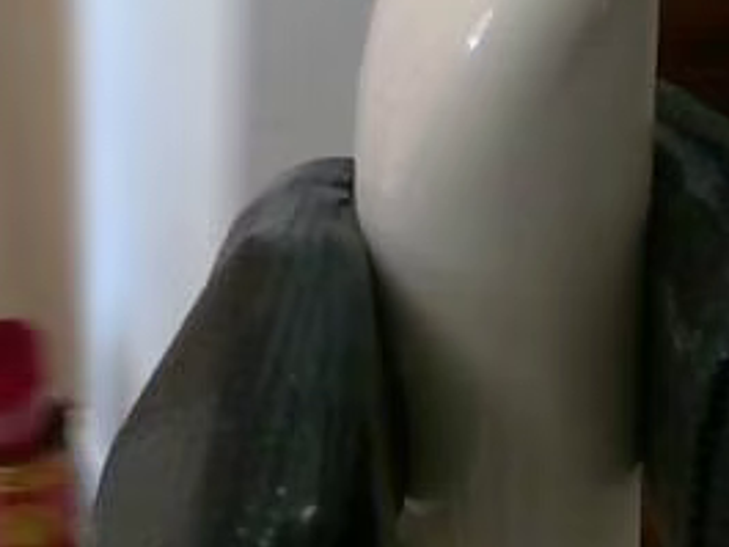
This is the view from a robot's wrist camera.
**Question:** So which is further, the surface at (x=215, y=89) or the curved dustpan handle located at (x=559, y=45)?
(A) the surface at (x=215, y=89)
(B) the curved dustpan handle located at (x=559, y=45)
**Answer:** (A) the surface at (x=215, y=89)

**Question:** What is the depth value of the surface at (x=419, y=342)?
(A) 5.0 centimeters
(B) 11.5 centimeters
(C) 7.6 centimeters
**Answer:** (C) 7.6 centimeters

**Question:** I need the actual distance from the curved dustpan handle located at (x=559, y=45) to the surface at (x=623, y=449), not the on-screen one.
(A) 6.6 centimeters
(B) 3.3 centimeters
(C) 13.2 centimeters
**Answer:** (B) 3.3 centimeters

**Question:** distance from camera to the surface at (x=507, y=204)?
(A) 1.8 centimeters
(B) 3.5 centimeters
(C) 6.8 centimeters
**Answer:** (C) 6.8 centimeters

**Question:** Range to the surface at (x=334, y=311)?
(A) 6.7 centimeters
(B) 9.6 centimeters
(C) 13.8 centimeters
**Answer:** (A) 6.7 centimeters

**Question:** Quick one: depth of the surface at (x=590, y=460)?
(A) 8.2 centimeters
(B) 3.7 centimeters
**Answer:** (A) 8.2 centimeters

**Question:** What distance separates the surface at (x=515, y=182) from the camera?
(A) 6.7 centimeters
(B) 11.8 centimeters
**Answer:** (A) 6.7 centimeters

